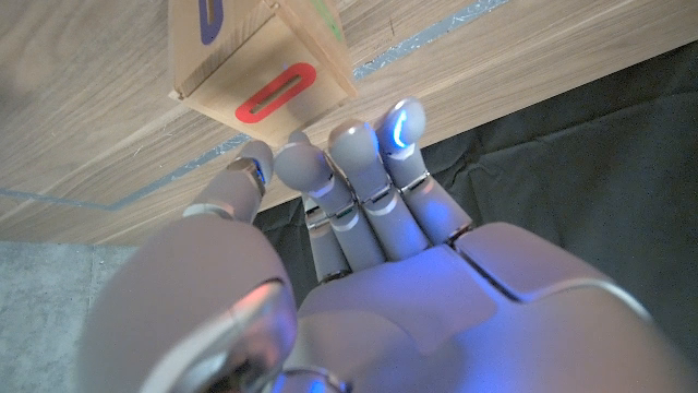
Q: Is it more than 90 mm from the camera to the small wooden box @ column 256, row 55? Format: JSON
A: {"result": true}
Q: Need depth of the point at column 504, row 167 from the camera. Report lengths in millimeters. Format: JSON
A: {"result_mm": 459}
Q: What is the distance between the camera and the point at column 359, row 226? Report lengths in millimeters. Format: JSON
A: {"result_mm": 102}
Q: Roughly how far is the small wooden box @ column 256, row 55 from the point at column 359, row 226 in the actual scene? Report lengths in millimeters. Format: JSON
A: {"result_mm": 102}
Q: Report the depth value at the point at column 153, row 92. Report lengths in millimeters. Format: JSON
A: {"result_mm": 238}
Q: Depth to the point at column 480, row 147, please. Report lengths in millimeters. Format: JSON
A: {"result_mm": 478}
